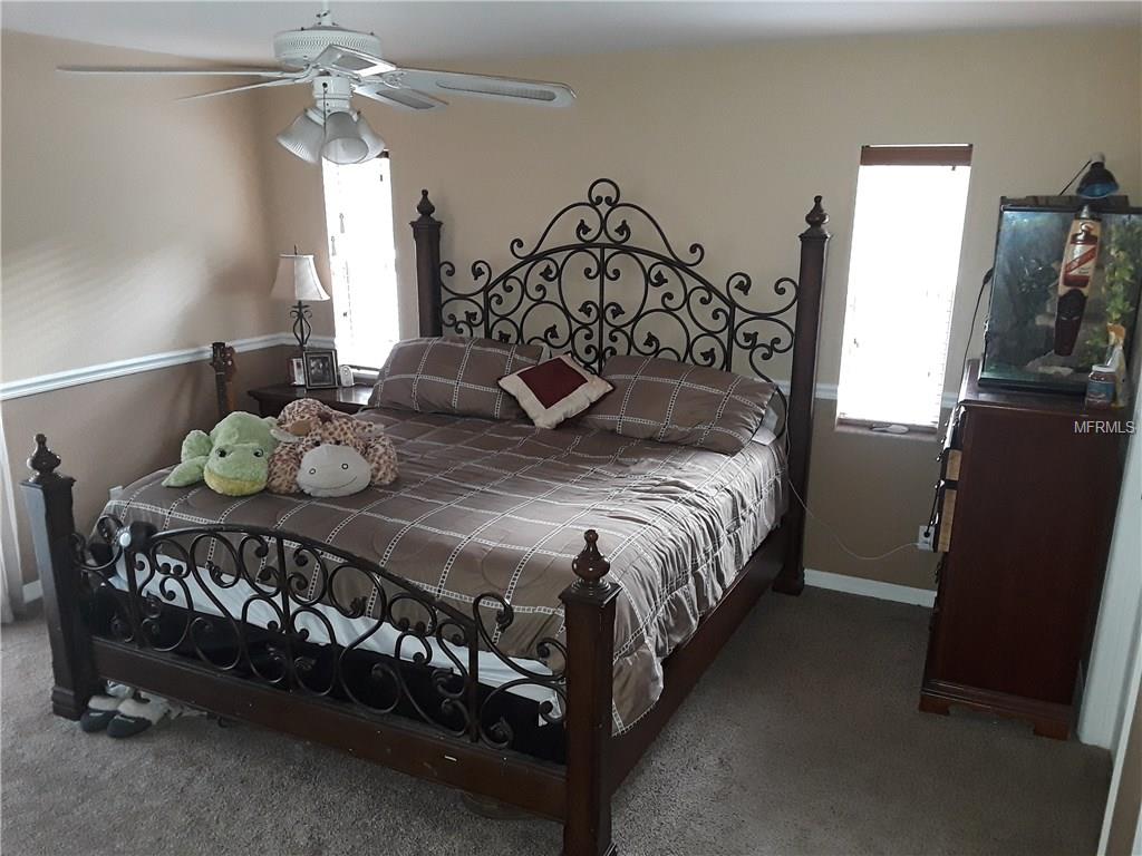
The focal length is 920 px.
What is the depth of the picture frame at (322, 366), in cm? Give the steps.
Opposite edges: (320, 348), (320, 388)
Physical span: about 22.7 cm
Apparent span = 388 - 348 = 40 px
Distance = focal length * physical span / apparent span = 920 * 22.7 / 40 = 522.1 cm
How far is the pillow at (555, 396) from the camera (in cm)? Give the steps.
Opposite edges: (529, 419), (605, 379)
Physical span: about 39.6 cm
Apparent span = sqrt((605 - 529)^2 + (419 - 379)^2) = 86 px
Distance = focal length * physical span / apparent span = 920 * 39.6 / 86 = 423.6 cm
